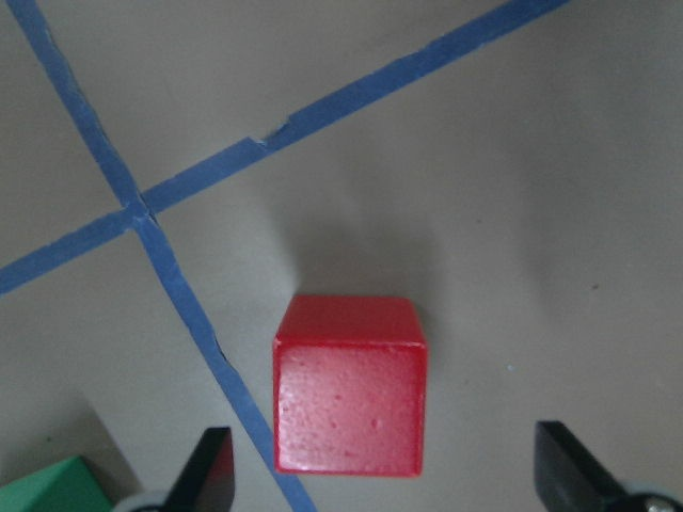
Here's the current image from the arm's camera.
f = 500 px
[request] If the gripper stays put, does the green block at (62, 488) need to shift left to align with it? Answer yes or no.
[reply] No.
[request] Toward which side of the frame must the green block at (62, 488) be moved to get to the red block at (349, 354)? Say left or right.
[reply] right
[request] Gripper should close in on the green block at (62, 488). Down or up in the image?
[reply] down
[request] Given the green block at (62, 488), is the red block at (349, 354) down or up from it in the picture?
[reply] up
